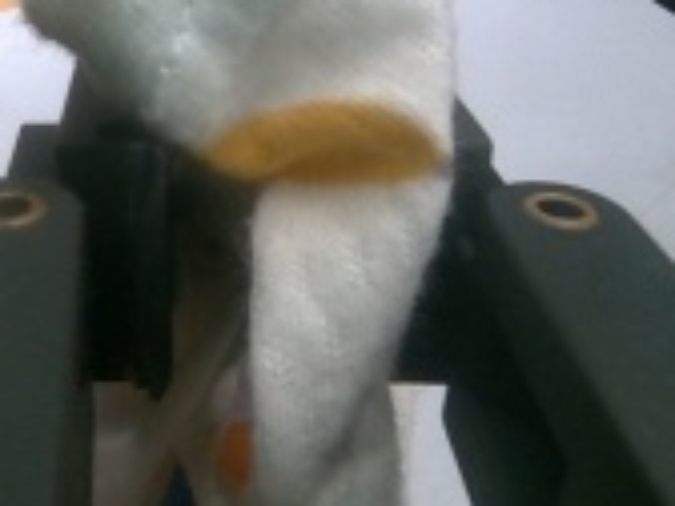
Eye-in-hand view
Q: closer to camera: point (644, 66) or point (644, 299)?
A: That's point (644, 299).
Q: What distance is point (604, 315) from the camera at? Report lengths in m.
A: Estimated at 0.072 meters.
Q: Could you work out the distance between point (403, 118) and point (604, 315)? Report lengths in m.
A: 0.022 meters
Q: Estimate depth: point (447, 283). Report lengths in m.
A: 0.092 meters from the camera.
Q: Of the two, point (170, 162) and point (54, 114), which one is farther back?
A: I think point (54, 114).
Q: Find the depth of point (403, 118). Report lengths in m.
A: I'd estimate 0.078 meters.
